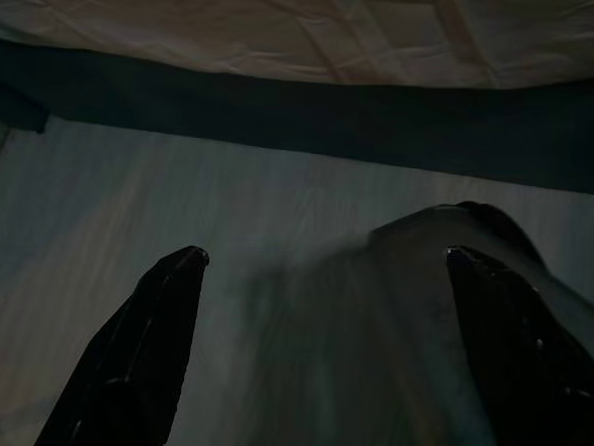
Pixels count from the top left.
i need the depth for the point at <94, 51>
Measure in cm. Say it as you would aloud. Thirty-nine centimetres.
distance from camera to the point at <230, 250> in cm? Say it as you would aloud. Fifty-two centimetres.
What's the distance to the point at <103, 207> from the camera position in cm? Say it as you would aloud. Fifty-nine centimetres.
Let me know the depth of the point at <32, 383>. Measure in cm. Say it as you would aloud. Fifty-two centimetres.
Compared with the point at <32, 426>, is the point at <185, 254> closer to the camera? Yes.
